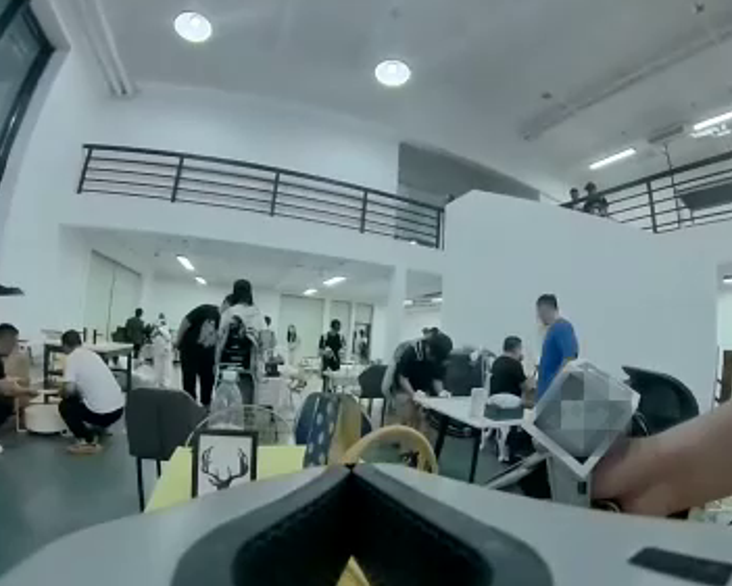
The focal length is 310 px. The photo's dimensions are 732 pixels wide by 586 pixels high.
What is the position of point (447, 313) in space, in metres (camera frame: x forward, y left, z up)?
(5.326, -1.393, -0.347)

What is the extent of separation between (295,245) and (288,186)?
99.4 centimetres

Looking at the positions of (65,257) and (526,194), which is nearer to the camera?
(65,257)

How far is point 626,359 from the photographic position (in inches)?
103.38

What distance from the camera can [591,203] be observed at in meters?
4.838

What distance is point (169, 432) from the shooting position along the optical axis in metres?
1.306

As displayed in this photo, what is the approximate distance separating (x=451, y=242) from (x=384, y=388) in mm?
3323

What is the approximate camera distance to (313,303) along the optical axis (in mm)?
7282

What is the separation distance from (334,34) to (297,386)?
4916 mm

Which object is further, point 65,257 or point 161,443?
point 65,257

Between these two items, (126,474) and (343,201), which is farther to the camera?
(343,201)

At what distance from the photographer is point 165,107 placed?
4046 millimetres

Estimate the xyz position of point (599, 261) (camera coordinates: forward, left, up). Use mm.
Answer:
(3010, -2503, 367)

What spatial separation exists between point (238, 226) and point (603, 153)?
786.9 cm

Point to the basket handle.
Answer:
(388,434)

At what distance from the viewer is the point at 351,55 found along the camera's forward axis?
14.151 feet

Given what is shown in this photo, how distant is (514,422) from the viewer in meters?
1.656

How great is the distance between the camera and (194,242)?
4.172m
